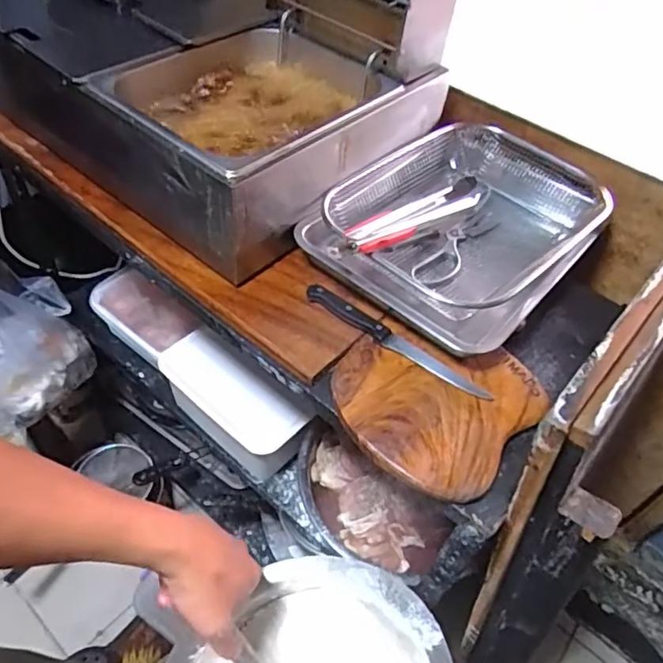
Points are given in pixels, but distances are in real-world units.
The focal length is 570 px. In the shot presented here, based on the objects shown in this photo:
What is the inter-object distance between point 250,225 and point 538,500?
42.9cm

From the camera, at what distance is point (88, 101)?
0.71 metres

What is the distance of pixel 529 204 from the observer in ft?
2.90

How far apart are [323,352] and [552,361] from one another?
29.1 cm

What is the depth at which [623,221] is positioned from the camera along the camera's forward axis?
847 millimetres

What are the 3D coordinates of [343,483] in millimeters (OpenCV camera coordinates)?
(19, 242, 910)

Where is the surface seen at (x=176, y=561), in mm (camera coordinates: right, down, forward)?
(-119, 177, 441)

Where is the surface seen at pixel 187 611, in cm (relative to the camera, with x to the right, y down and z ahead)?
(-11.5, 22.5, 46.0)

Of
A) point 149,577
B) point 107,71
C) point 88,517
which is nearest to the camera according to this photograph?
point 88,517

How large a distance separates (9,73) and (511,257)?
0.82 metres

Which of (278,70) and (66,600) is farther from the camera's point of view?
(66,600)

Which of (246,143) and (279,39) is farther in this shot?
(279,39)

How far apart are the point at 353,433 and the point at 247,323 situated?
190mm

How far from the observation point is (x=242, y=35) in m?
0.85

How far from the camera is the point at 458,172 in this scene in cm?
92.8

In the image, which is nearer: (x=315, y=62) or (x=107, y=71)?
(x=107, y=71)

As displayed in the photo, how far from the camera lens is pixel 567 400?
48.7 cm

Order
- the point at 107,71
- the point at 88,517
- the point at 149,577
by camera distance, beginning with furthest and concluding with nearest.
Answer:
the point at 149,577
the point at 107,71
the point at 88,517

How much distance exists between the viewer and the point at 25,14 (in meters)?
0.83

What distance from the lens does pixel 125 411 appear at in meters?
1.48

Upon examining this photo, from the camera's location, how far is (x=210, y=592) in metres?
0.47

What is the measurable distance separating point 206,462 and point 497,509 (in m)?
0.89

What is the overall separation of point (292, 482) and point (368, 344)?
39.2 cm
